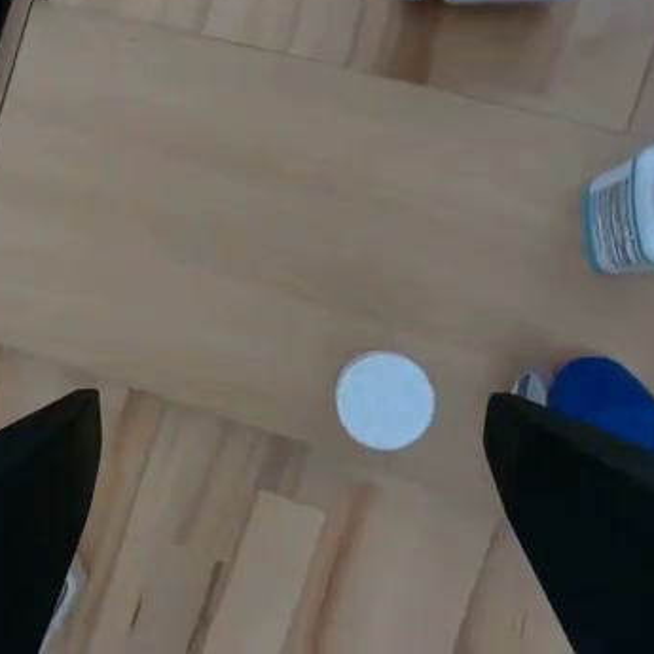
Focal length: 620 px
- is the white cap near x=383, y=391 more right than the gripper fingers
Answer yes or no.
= yes
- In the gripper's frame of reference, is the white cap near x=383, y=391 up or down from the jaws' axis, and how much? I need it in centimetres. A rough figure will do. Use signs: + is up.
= -5
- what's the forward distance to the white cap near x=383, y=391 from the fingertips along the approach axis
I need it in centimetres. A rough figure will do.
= 12
